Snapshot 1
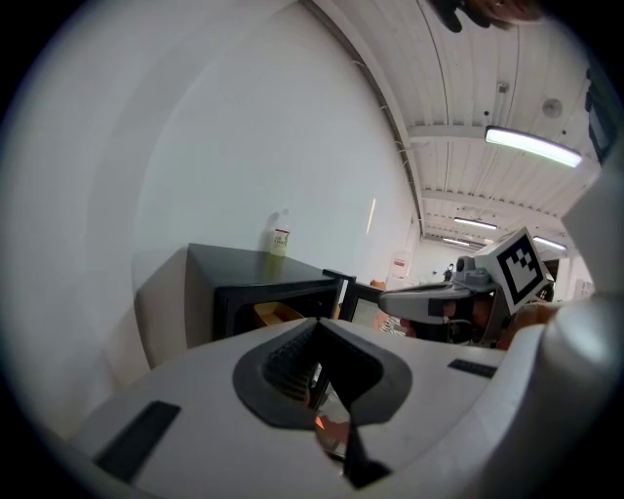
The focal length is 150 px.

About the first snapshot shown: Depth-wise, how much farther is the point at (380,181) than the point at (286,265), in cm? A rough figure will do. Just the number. 93
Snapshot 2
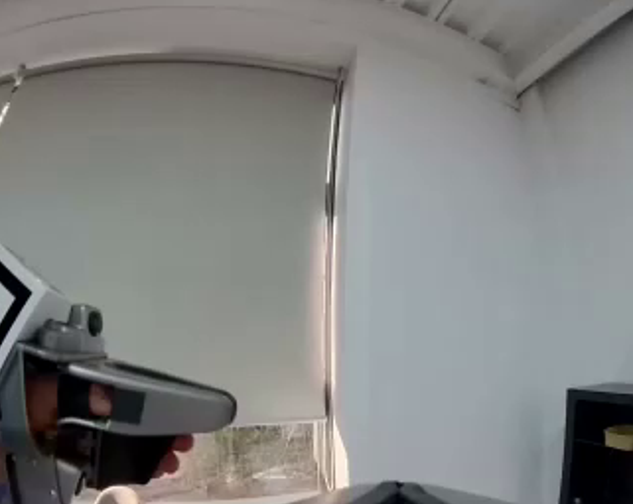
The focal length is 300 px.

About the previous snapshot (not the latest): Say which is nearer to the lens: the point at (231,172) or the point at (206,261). point at (206,261)
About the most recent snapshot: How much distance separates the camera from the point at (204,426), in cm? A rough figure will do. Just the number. 17
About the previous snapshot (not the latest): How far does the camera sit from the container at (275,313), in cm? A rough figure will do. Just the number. 44
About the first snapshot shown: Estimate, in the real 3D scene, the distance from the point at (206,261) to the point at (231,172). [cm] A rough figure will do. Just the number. 34
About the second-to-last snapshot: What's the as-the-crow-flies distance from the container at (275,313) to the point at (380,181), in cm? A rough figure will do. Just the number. 152
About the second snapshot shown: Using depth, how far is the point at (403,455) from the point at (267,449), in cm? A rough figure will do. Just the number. 70
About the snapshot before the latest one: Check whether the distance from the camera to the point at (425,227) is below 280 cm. no
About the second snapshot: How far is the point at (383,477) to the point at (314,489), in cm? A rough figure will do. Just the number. 58
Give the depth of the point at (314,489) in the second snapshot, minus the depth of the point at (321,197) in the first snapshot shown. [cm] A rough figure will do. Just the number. 38
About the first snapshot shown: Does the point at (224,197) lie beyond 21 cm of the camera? yes
